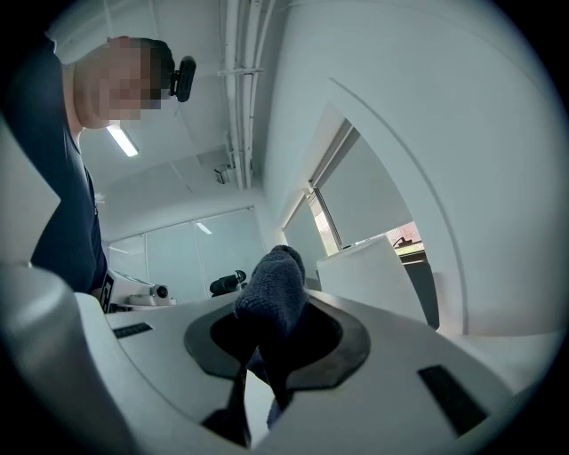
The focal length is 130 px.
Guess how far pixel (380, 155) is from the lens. about 39.3 centimetres
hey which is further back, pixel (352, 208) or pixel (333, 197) pixel (333, 197)
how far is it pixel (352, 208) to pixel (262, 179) about 234.1 centimetres
